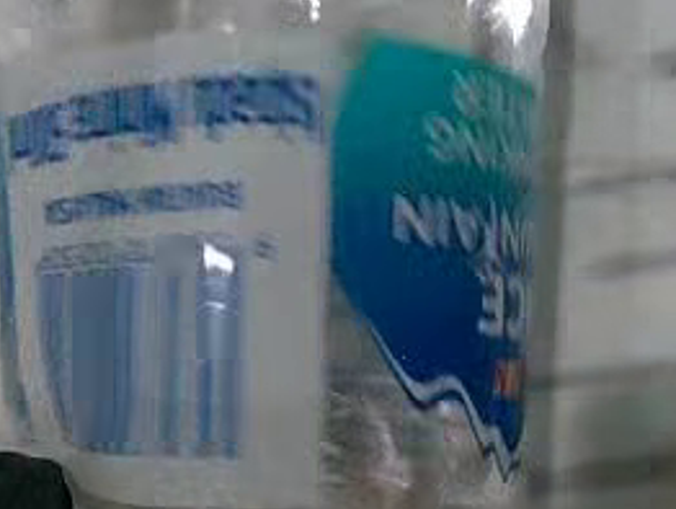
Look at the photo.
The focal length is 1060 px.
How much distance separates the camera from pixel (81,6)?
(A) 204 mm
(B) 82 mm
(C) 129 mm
(C) 129 mm
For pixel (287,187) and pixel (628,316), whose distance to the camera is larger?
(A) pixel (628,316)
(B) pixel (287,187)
(A) pixel (628,316)
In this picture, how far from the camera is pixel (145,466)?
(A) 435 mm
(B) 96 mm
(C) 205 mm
(B) 96 mm
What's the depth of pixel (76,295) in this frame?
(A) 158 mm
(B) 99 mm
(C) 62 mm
(B) 99 mm
